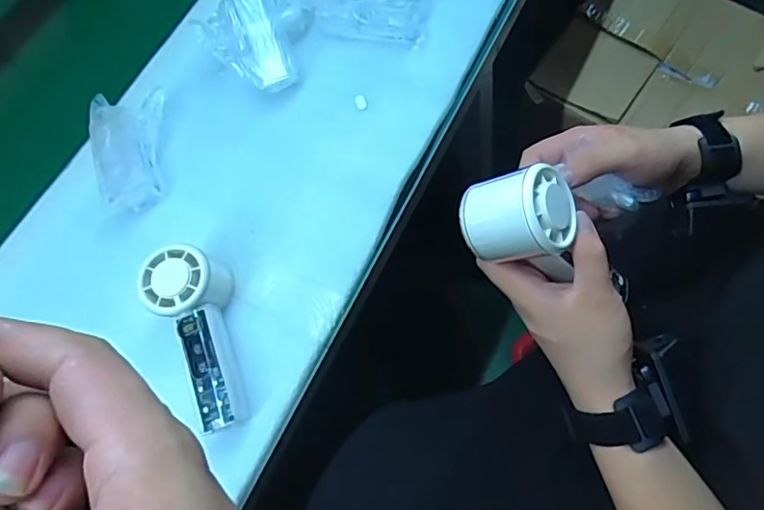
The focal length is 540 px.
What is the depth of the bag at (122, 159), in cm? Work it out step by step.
Endpoints: (125, 106), (128, 211)
Actual span ≈ 10.4 cm
Span in the image = √((128 − 125)² + (211 − 106)²) = 105 px
Depth = focal length × actual span / span in the image = 540 × 10.4 / 105 = 53.5 cm
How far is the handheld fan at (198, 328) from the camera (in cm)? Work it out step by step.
Endpoints: (166, 246), (245, 418)
Actual span ≈ 15.6 cm
Span in the image = √((245 − 166)² + (418 − 246)²) = 189 px
Depth = focal length × actual span / span in the image = 540 × 15.6 / 189 = 44.6 cm
